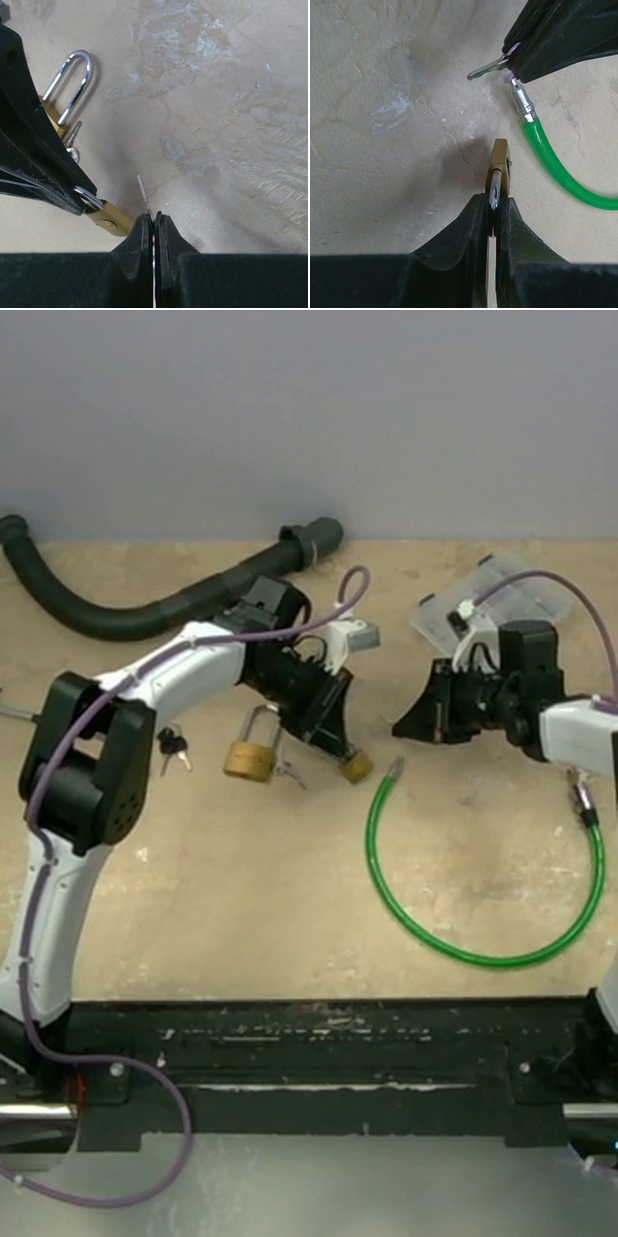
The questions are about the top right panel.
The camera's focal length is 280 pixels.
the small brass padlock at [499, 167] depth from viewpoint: 6 inches.
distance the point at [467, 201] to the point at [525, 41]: 4 inches.
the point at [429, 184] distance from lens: 7 inches.
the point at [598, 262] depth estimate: 9 inches.
